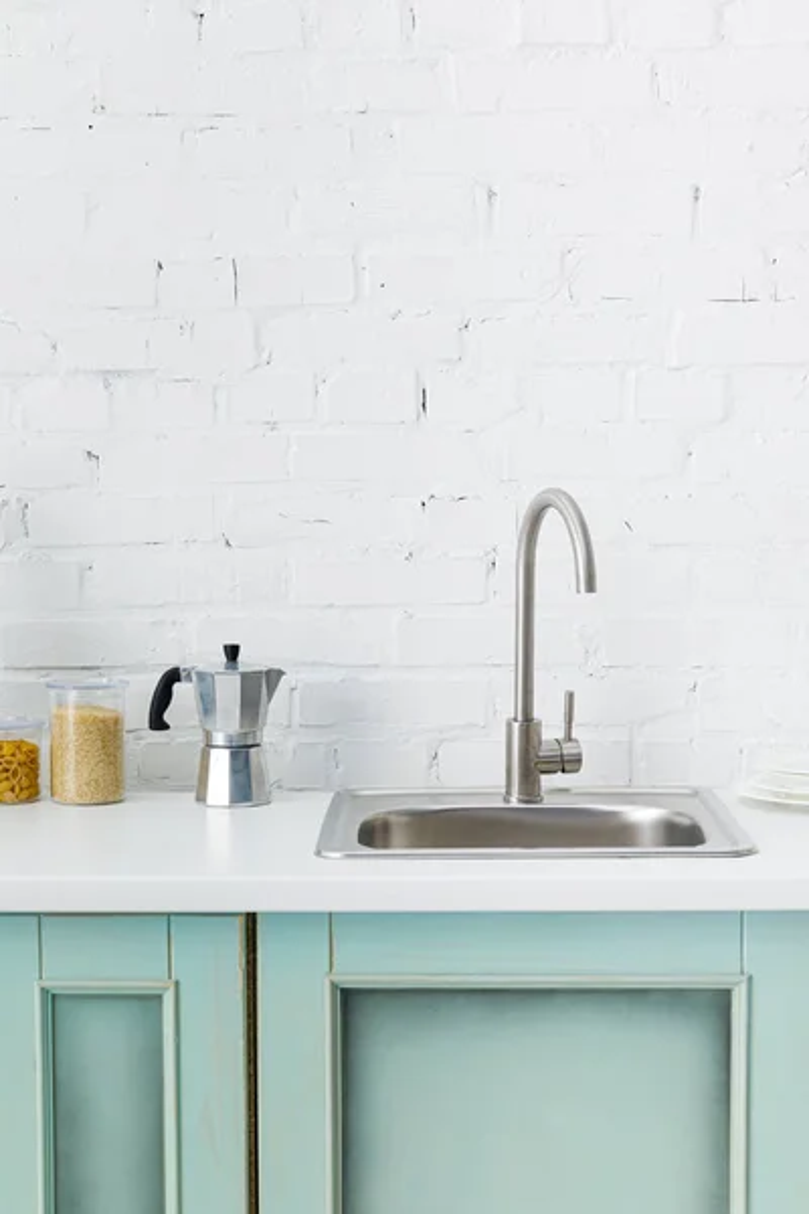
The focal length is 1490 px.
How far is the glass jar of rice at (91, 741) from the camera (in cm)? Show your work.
Edge pixels: (86, 679), (87, 805)
Physical size ≈ 17.2 cm
Size in pixels = √((87 − 86)² + (805 − 679)²) = 126 px
Distance = focal length × physical size ÷ size in pixels = 1490 × 17.2 ÷ 126 = 203.4 cm
